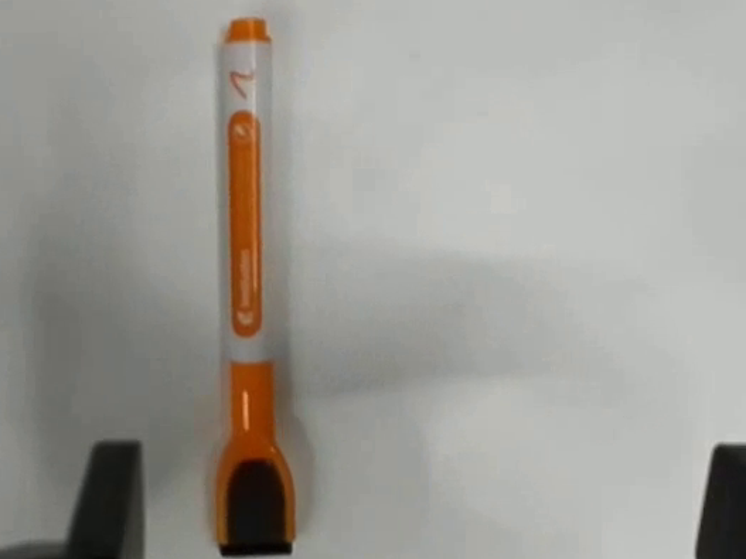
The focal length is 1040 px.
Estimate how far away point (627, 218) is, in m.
0.238
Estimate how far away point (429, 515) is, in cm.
25.0
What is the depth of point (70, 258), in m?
0.235
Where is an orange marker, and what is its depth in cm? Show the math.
Position in the image: (251, 469)
Endpoints: (254, 19), (254, 554)
Span in pixels = 554 - 19 = 535 px
Actual span ~ 11.9 cm
Distance = focal length * actual span / span in pixels = 1040 * 11.9 / 535 = 23.1 cm
